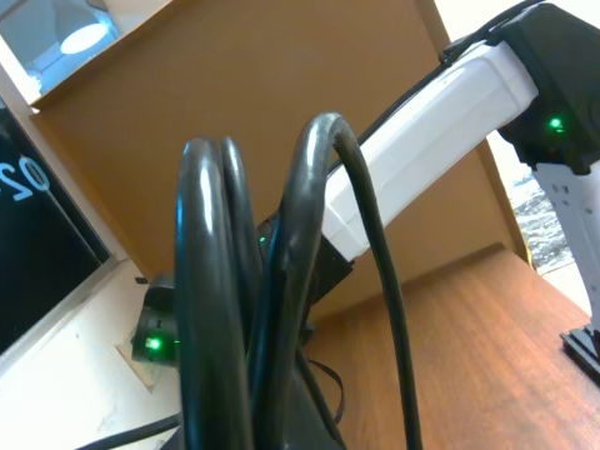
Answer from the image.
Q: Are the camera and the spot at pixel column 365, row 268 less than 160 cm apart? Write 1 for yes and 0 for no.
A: 1
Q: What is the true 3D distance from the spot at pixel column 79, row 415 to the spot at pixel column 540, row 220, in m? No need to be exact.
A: 1.99 m or so.
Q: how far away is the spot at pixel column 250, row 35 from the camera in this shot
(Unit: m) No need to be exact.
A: Looks like 0.83 m.
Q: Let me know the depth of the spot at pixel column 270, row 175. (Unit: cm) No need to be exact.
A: Looks like 93 cm.
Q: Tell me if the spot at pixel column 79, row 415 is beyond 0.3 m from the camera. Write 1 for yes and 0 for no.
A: 1
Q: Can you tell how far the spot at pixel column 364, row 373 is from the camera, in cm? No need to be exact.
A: Looks like 79 cm.
